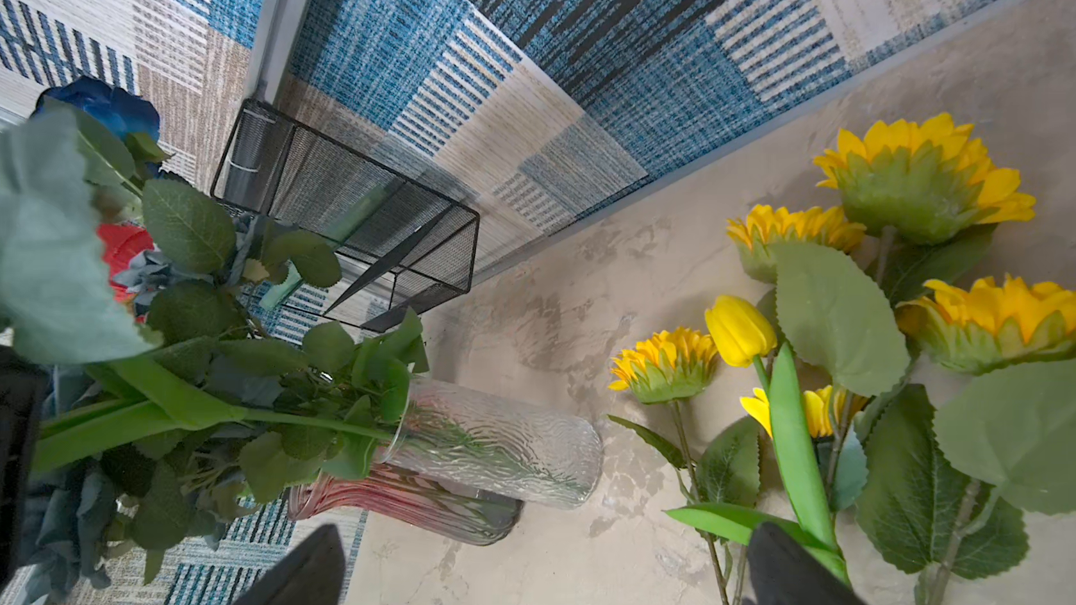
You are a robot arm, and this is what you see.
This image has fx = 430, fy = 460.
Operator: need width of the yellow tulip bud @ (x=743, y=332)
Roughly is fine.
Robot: roughly 3 cm
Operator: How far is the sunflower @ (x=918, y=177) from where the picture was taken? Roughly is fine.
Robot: That's 24 cm.
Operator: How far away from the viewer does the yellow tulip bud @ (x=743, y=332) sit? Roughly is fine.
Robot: 28 cm from the camera.
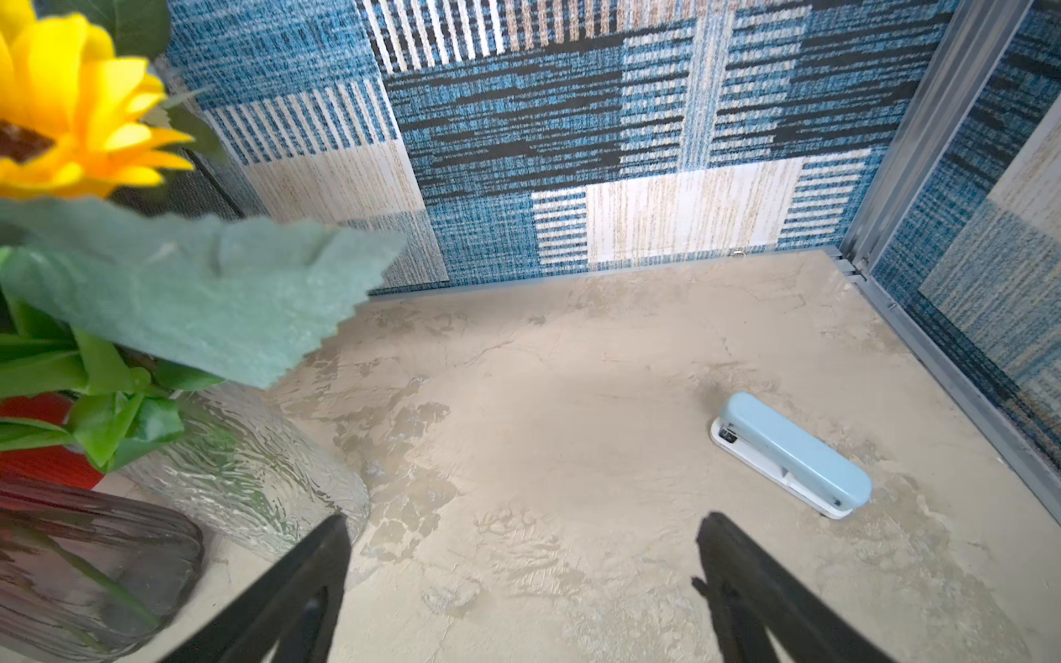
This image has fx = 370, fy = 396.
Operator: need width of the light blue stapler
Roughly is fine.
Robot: roughly 5 cm
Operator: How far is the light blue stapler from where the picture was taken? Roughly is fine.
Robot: That's 28 cm.
